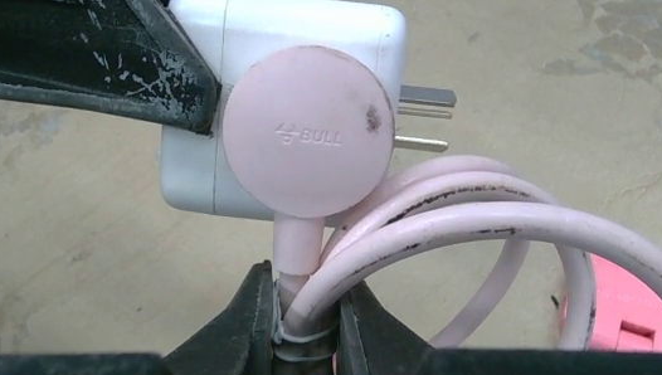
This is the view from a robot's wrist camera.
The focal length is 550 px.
**Question:** The surface at (247,196) — depth in m?
**Answer:** Approx. 0.131 metres

**Question:** Tell me: the surface at (548,311) or the surface at (126,227), which is nearer the camera?
**Answer:** The surface at (548,311)

**Question:** Let me know whether the surface at (37,311) is farther from the camera than 0.2 metres.
**Answer:** Yes

**Question:** In this picture, how far from the camera is the surface at (10,320) in m?
**Answer:** Approx. 0.340 metres

**Question:** Estimate the camera's range to the surface at (623,212). (in m)
**Answer:** Approx. 0.303 metres

**Question:** Find the distance between the surface at (400,315) and the camera. (in m)
**Answer:** Approx. 0.299 metres

